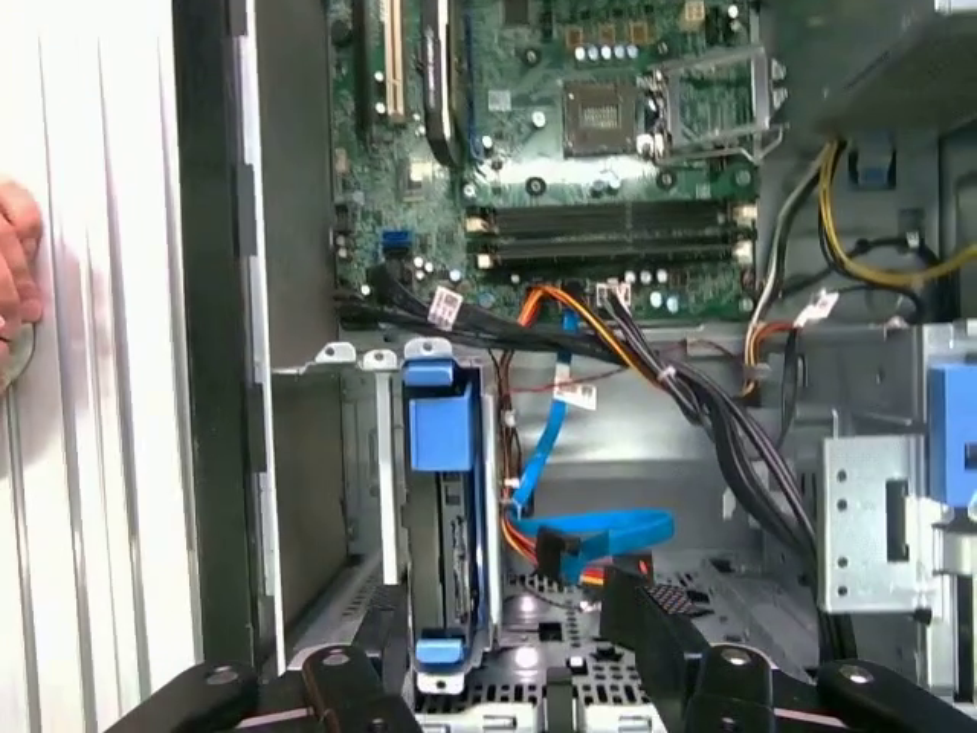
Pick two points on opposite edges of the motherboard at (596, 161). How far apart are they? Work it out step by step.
True size ≈ 24.4 cm
Edge pixels: (333, 161), (756, 161)
Size in pixels = 756 − 333 = 423 px
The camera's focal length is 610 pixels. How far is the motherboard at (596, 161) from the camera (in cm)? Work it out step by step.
Distance = focal length × true size ÷ size in pixels = 610 × 24.4 ÷ 423 = 35.2 cm
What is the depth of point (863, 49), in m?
0.245
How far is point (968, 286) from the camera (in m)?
0.314
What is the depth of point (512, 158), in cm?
35.3
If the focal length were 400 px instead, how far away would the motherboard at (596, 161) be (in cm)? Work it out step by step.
Distance = focal length × true size ÷ size in pixels = 400 × 24.4 ÷ 423 = 23.1 cm
